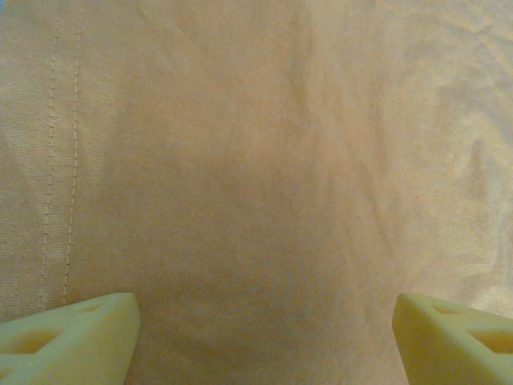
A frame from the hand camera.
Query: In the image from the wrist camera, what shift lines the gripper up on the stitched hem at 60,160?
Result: 6.3 centimetres left, then 3.9 centimetres up
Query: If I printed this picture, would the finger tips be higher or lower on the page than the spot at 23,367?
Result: higher
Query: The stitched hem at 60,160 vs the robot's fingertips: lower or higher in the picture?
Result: higher
